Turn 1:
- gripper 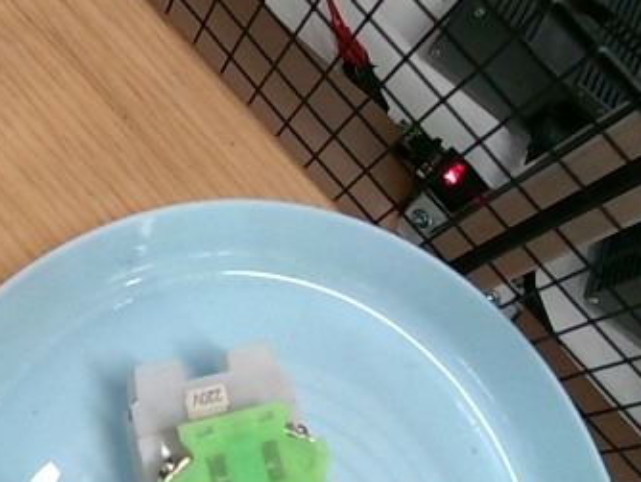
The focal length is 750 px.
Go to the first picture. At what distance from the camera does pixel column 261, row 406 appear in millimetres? approximately 157 mm
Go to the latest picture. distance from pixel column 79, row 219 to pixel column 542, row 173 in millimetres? approximately 218 mm
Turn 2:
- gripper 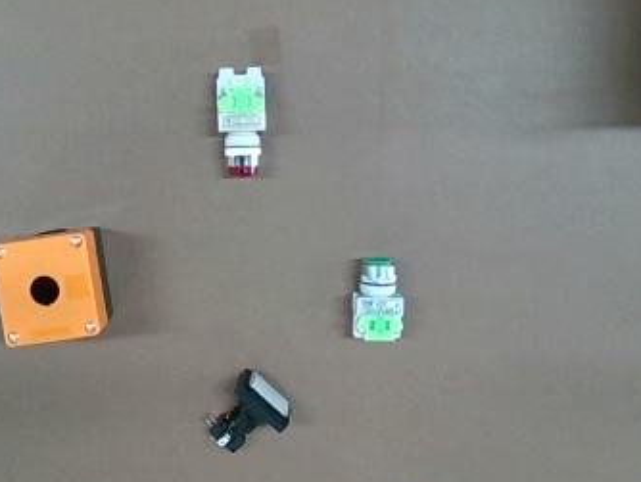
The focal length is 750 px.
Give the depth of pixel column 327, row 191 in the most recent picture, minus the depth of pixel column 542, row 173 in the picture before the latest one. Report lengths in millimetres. 270 mm
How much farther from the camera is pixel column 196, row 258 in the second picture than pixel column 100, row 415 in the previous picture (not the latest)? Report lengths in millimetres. 431 mm
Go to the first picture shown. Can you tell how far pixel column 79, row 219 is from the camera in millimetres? approximately 186 mm
